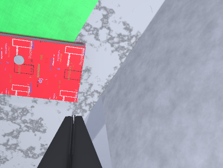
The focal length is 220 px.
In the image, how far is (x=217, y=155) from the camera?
22.17 inches

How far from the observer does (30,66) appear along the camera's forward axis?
0.405 metres

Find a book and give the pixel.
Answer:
(38, 68)

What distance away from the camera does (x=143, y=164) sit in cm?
78.1

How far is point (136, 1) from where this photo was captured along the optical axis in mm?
388

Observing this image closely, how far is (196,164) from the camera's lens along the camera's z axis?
60.2 cm

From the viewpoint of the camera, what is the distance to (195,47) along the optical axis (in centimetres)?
79.2

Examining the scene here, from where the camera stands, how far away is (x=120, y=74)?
127.4 centimetres

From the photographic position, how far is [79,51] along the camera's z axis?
401mm

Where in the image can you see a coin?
(19, 59)

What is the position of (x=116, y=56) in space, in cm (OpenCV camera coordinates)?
(1.0, -5.5, 43.8)

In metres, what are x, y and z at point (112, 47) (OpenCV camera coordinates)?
(0.002, -0.072, 0.427)
